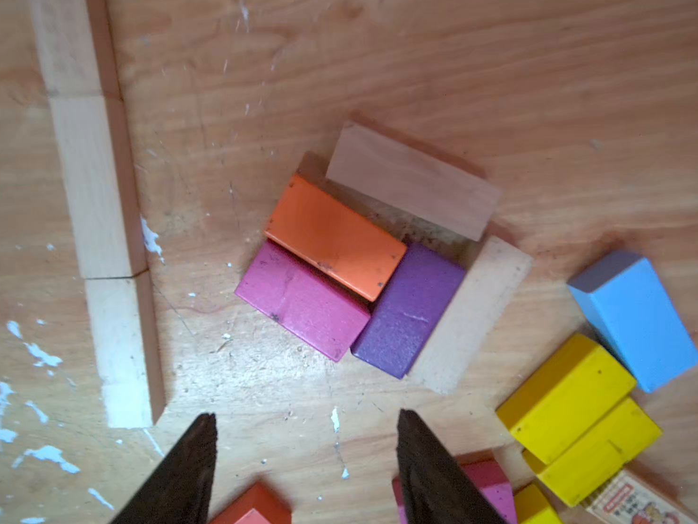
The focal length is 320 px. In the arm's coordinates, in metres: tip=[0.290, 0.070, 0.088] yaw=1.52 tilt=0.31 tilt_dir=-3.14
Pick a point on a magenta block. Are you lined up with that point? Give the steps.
Magenta block: at (302, 299)
Where the gripper would land: (313, 340)
Error right in the picture: about -0.005 m
Error up in the picture: about 0.020 m
Picture right, in the arm's axes = (cos(yaw), sin(yaw)) = (cos(1.52), sin(1.52)) = (0.051, 0.999)
Picture up, in the arm's axes = (-sin(yaw), cos(yaw)) = (-0.999, 0.051)
Move = error right * picture right + error up * picture up = -0.005 * (0.051, 0.999) + 0.020 * (-0.999, 0.051) = (-0.020, -0.004) m
Target = tip + move = (0.290, 0.070) + (-0.020, -0.004) = (0.270, 0.066) m
Length of the move = sqrt((-0.020)^2 + (-0.004)^2) = 0.02040 m
Lined up (within 0.02 m)? 0.02040 >= 0.02, so no
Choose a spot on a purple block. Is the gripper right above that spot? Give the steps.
Purple block: at (408, 311)
Where the gripper would land: (313, 340)
Error right in the picture: about 0.046 m
Error up in the picture: about 0.014 m
Picture right, in the arm's axes = (cos(yaw), sin(yaw)) = (cos(1.52), sin(1.52)) = (0.051, 0.999)
Picture up, in the arm's axes = (-sin(yaw), cos(yaw)) = (-0.999, 0.051)
Move = error right * picture right + error up * picture up = 0.046 * (0.051, 0.999) + 0.014 * (-0.999, 0.051) = (-0.012, 0.047) m
Target = tip + move = (0.290, 0.070) + (-0.012, 0.047) = (0.278, 0.117) m
Length of the move = sqrt((-0.012)^2 + 0.047^2) = 0.049 m
Lined up (within 0.02 m)? 0.049 >= 0.02, so no
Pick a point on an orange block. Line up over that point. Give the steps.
Orange block: at (335, 237)
Where the gripper would land: (313, 340)
Error right in the picture: about 0.010 m
Error up in the picture: about 0.048 m
Picture right, in the arm's axes = (cos(yaw), sin(yaw)) = (cos(1.52), sin(1.52)) = (0.051, 0.999)
Picture up, in the arm's axes = (-sin(yaw), cos(yaw)) = (-0.999, 0.051)
Move = error right * picture right + error up * picture up = 0.010 * (0.051, 0.999) + 0.048 * (-0.999, 0.051) = (-0.047, 0.012) m
Target = tip + move = (0.290, 0.070) + (-0.047, 0.012) = (0.243, 0.082) m
Length of the move = sqrt((-0.047)^2 + 0.012^2) = 0.049 m
Lined up already (within 0.02 m)? 0.049 >= 0.02, so no
